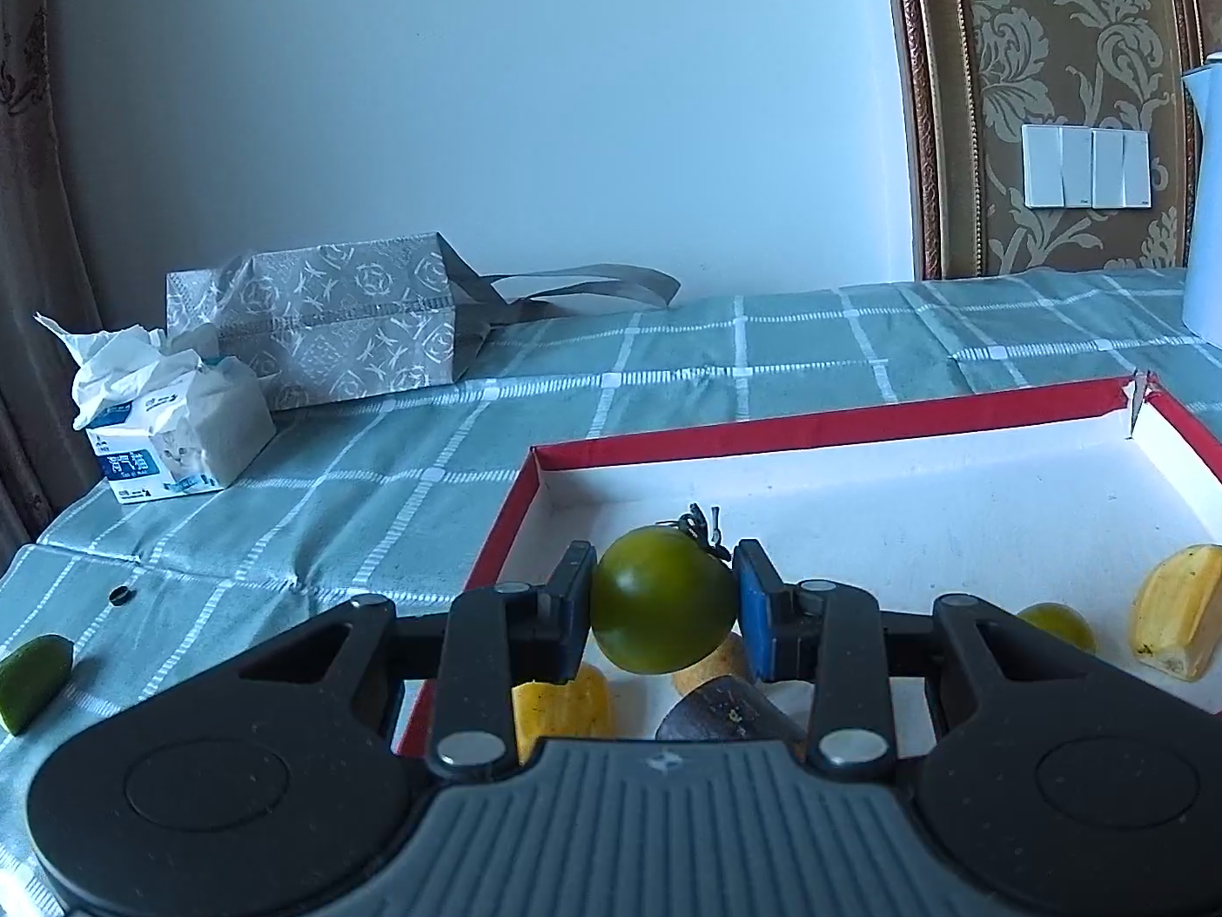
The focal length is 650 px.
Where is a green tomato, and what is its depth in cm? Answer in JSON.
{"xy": [661, 599], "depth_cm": 12.7}
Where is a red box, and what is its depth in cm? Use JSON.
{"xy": [844, 420], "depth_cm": 29.6}
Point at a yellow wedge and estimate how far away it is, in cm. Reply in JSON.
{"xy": [1184, 607], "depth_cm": 15.8}
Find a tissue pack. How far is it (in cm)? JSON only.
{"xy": [175, 424], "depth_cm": 35.6}
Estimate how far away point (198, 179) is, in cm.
72.0
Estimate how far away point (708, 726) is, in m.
0.157
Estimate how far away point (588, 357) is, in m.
0.499
